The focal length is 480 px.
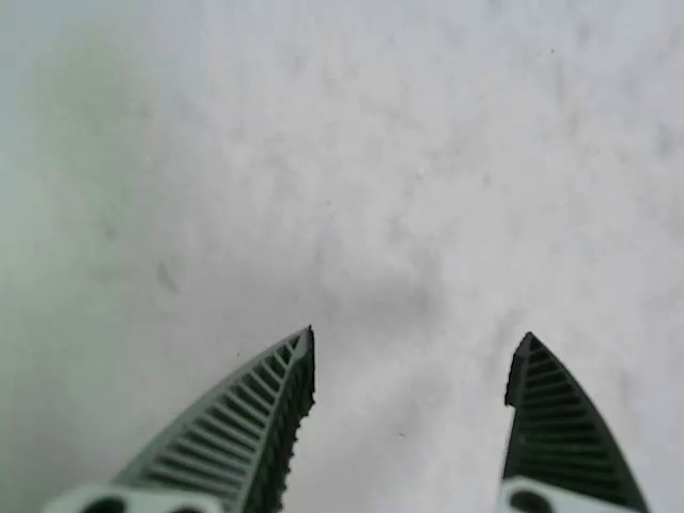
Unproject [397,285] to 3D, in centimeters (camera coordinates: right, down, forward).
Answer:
(1.9, 1.0, 13.6)

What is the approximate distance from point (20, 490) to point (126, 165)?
107mm

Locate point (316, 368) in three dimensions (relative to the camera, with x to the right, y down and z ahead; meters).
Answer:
(-0.004, 0.034, 0.140)

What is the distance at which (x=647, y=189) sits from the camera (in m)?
0.127

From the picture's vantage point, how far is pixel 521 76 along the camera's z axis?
0.131m

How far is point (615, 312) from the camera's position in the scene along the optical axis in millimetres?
128

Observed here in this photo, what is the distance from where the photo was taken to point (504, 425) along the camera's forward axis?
13.2 cm

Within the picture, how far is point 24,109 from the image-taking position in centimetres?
15.2

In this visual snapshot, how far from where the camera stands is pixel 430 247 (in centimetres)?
13.5

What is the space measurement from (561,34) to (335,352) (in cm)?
10.5

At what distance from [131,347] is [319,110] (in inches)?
3.55

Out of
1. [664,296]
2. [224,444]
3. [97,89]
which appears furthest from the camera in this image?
[97,89]

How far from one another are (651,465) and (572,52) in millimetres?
111

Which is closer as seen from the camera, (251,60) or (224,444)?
(224,444)

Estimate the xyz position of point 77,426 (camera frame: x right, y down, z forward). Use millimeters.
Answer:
(-78, 54, 150)

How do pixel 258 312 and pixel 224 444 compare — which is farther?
pixel 258 312

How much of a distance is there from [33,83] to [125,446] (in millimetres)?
115

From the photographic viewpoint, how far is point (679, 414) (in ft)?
0.415

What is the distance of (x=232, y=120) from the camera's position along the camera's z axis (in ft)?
0.468

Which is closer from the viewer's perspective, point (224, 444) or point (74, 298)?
point (224, 444)

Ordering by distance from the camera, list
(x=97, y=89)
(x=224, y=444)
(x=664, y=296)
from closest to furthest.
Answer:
(x=224, y=444) → (x=664, y=296) → (x=97, y=89)

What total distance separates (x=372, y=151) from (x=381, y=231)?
0.074 ft

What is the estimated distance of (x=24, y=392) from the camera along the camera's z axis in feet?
0.501
